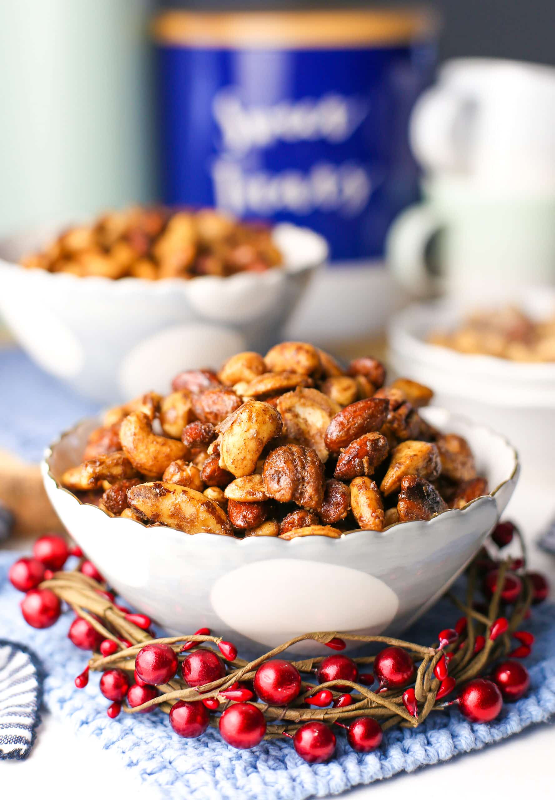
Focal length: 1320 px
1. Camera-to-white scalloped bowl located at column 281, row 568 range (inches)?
I'd estimate 14.3 inches.
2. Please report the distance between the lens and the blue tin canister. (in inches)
Close to 28.7 inches.
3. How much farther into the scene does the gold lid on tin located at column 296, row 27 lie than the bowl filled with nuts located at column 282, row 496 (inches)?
13.1 inches.
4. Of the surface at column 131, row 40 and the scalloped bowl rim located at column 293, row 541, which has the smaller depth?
I'd say the scalloped bowl rim located at column 293, row 541.
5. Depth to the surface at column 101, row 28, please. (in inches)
It's 30.6 inches away.
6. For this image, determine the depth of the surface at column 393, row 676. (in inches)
That's 14.9 inches.
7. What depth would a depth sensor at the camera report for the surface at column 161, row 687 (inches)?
15.2 inches or so.
